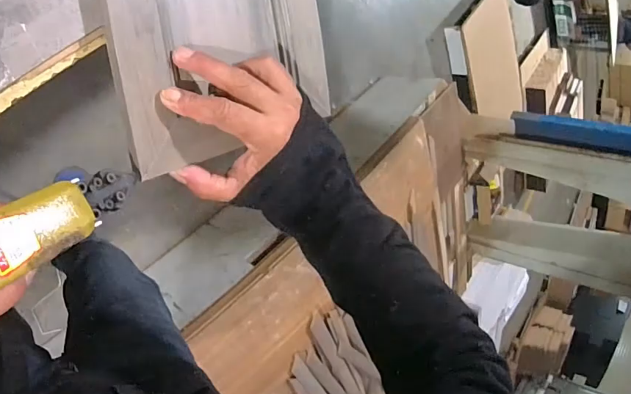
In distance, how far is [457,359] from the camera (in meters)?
0.33

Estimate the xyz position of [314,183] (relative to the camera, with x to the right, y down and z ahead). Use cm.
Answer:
(-0.1, -1.0, 35.2)

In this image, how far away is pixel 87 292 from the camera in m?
0.60

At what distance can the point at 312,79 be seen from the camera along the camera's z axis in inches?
15.55

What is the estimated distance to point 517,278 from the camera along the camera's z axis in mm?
3328

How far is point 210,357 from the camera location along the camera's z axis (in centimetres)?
106.7

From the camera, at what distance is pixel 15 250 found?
0.635 ft

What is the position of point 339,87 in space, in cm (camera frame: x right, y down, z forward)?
(10.5, -43.5, 178.6)

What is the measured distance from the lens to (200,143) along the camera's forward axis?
1.043 ft

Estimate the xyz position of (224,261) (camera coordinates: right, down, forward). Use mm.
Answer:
(-245, 177, 1215)

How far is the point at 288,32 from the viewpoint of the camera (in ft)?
1.21

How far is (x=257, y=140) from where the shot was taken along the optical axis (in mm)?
309

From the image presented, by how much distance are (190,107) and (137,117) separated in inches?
1.45
